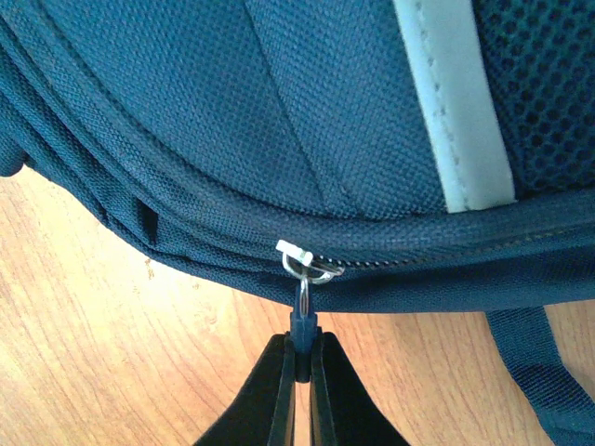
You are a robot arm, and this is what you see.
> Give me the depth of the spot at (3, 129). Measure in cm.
It's roughly 10.1 centimeters from the lens.
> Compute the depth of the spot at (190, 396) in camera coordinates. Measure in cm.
Close to 16.7 centimeters.
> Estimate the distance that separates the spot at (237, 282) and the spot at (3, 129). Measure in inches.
Somewhere around 3.1 inches.
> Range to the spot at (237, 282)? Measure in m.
Depth: 0.115 meters.
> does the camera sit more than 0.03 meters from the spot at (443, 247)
Yes.
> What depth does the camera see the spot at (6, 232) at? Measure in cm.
Somewhere near 15.2 centimeters.
